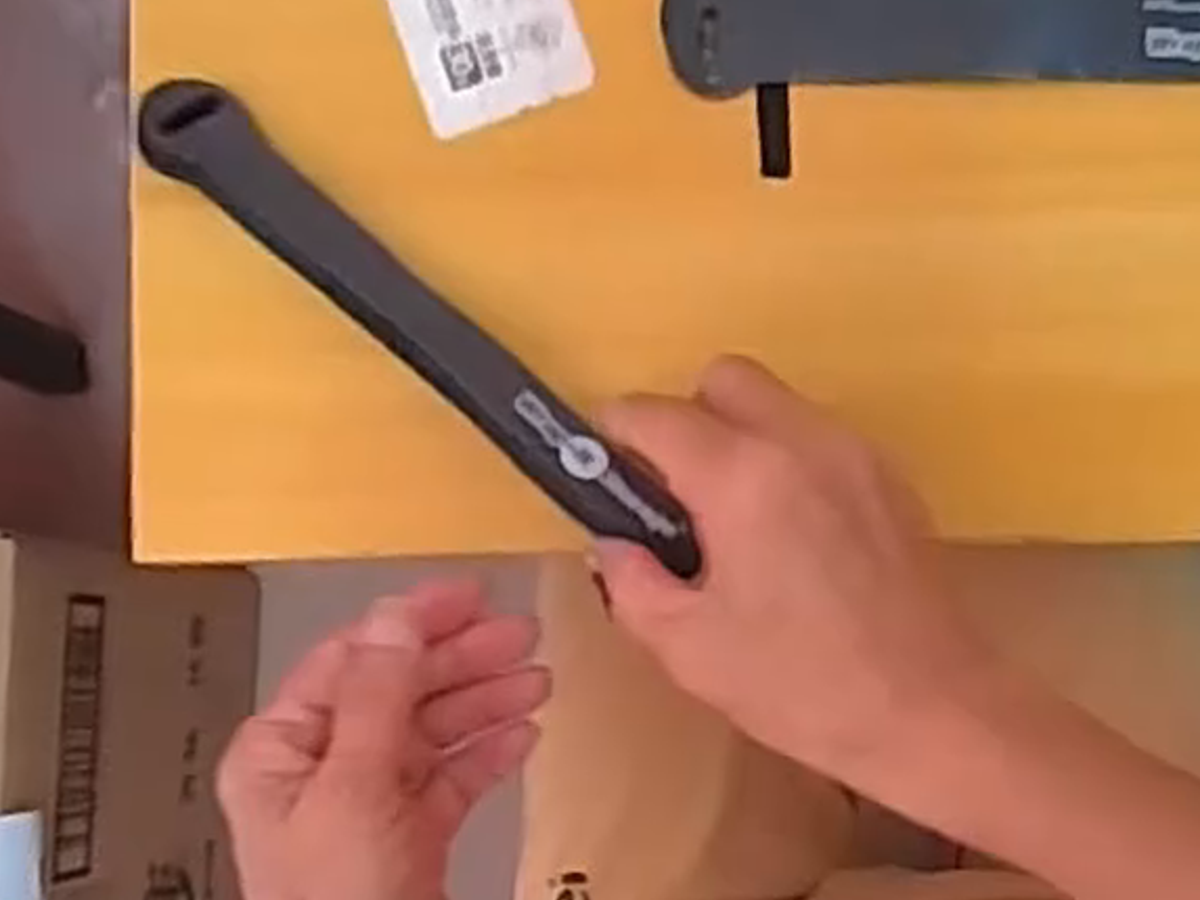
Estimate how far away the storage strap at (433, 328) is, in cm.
41.1
